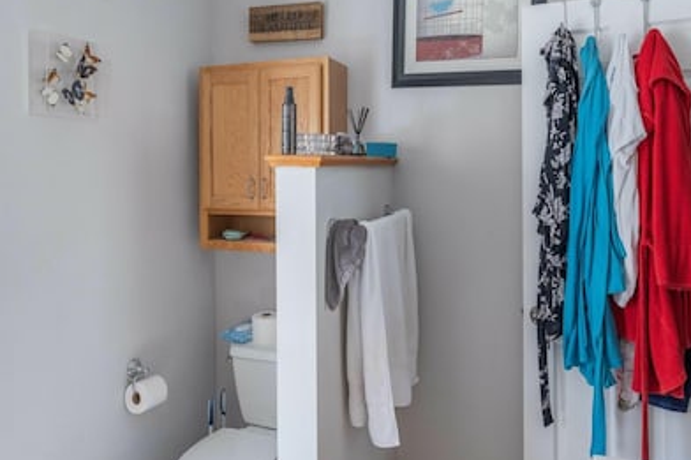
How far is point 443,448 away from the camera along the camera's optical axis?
7.87 feet

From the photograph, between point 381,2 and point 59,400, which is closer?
point 59,400

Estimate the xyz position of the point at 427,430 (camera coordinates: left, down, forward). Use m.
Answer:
(-0.33, 0.84, 2.42)

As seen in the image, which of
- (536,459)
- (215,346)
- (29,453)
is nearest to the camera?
(29,453)

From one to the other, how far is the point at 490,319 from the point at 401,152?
765 millimetres

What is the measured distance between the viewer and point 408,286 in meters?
2.08

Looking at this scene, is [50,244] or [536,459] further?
[536,459]

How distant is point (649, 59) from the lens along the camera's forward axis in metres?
1.81

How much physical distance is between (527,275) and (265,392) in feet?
3.60

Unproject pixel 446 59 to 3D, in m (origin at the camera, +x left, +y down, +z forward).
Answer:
(-0.40, -0.69, 2.27)

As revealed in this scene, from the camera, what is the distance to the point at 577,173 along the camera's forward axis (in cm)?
189

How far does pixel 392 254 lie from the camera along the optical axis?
1869mm

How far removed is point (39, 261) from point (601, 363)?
1.82 m

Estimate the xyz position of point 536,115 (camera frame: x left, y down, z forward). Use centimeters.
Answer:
(-67, -41, 203)

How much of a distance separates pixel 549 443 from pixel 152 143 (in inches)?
73.5

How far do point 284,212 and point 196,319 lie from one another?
119cm

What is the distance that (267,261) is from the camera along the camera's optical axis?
2556mm

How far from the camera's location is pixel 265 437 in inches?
83.8

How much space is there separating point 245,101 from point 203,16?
21.4 inches

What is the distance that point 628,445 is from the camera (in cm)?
203

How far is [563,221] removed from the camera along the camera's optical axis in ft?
6.37

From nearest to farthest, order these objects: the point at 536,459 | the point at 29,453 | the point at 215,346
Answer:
the point at 29,453
the point at 536,459
the point at 215,346
